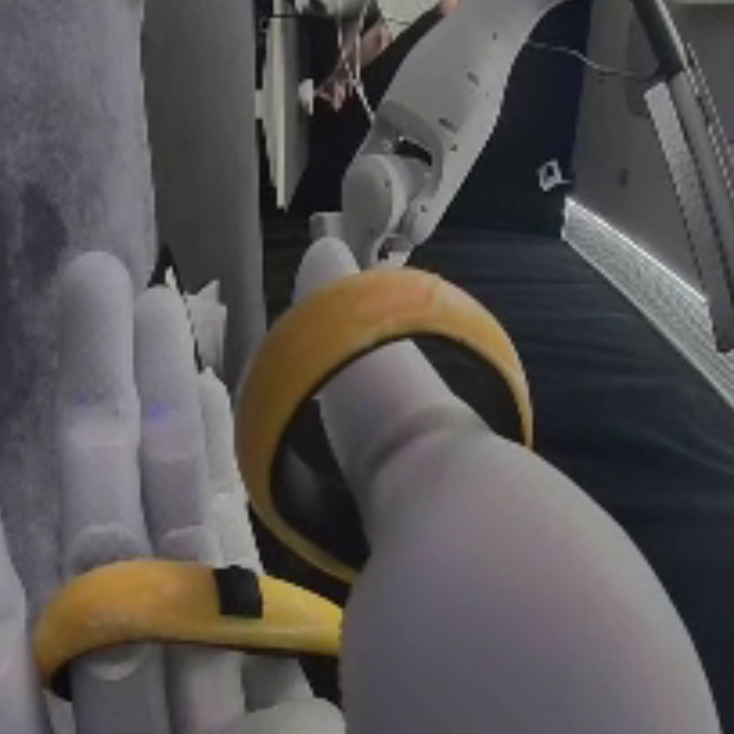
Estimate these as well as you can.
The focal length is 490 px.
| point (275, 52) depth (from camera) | 1.45 m |
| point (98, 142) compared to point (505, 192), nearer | point (98, 142) |
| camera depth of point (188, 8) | 0.37 m |
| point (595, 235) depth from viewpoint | 2.74 m |
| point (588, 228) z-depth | 2.81 m |
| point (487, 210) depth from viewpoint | 3.03 m |
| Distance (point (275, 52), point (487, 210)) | 1.90 m |
